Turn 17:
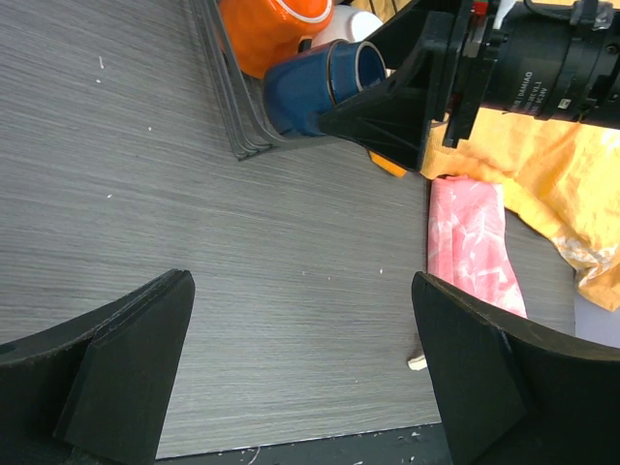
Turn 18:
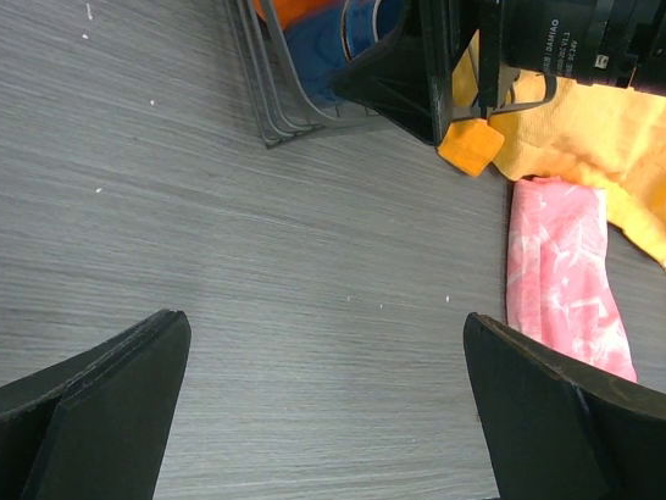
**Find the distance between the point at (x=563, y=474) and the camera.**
about 8.7 centimeters

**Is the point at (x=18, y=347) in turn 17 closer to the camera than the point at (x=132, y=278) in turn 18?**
yes

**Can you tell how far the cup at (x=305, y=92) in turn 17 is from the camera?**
about 27.3 centimeters

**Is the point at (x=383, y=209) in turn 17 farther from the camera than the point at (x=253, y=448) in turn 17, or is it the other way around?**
the point at (x=383, y=209) in turn 17

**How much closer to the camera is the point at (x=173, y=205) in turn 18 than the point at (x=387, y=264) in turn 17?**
15.2 centimeters

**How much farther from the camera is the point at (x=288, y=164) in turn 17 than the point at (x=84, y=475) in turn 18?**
33.6 centimeters

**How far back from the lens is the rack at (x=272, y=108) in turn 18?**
about 37.0 centimeters

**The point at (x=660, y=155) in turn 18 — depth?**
about 54.9 centimeters

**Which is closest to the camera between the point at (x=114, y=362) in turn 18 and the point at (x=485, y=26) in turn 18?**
the point at (x=114, y=362) in turn 18

